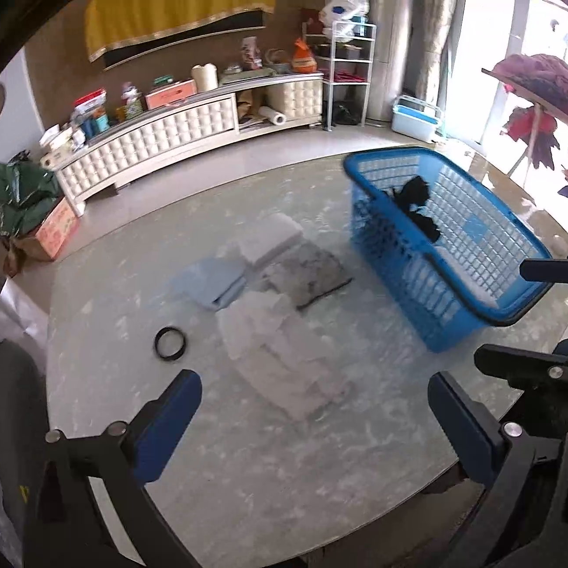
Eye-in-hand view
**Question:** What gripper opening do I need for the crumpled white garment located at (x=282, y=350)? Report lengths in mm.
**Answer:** Around 94 mm across.

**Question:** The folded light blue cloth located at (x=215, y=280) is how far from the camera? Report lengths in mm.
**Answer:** 350 mm or so.

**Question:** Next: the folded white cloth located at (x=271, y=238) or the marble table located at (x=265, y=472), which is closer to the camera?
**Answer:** The marble table is the nearer one.

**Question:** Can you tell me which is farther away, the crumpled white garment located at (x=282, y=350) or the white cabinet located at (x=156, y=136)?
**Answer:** The white cabinet sits farther back.

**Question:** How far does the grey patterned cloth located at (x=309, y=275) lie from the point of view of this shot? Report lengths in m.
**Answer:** I'd say 0.349 m.

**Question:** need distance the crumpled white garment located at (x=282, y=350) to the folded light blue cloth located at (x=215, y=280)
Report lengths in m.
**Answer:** About 0.138 m, straight-line.

